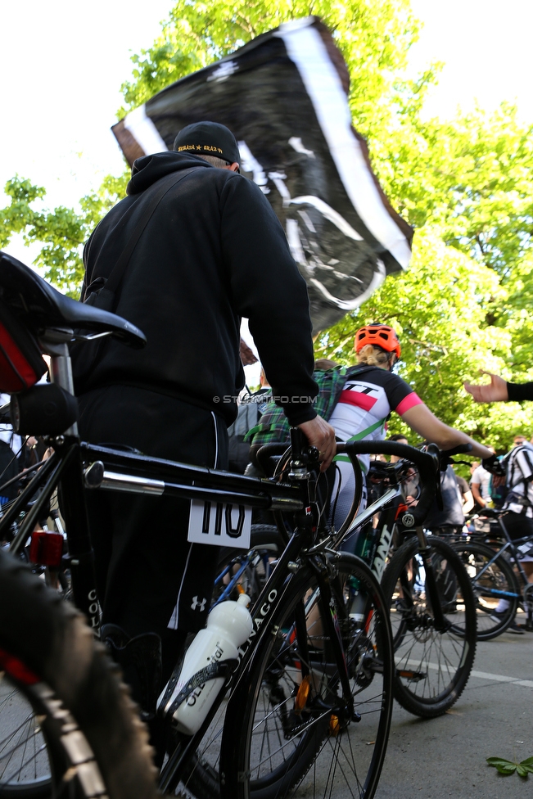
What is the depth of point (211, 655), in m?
1.753
